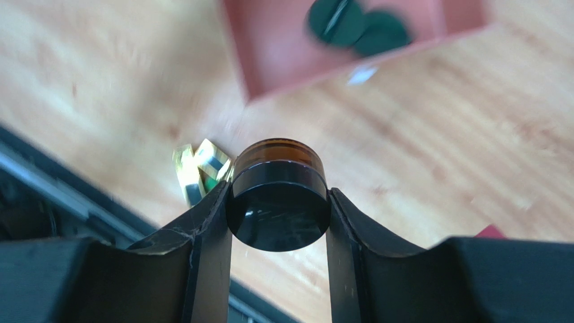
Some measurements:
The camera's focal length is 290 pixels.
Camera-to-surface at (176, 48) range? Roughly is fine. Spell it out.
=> three hundred thirty-nine millimetres
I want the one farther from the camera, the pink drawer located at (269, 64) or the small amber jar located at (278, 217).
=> the pink drawer
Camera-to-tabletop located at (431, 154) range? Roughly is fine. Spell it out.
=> three hundred forty-seven millimetres
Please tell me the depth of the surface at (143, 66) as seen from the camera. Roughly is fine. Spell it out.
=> three hundred forty-four millimetres
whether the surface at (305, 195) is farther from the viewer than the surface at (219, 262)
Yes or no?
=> yes
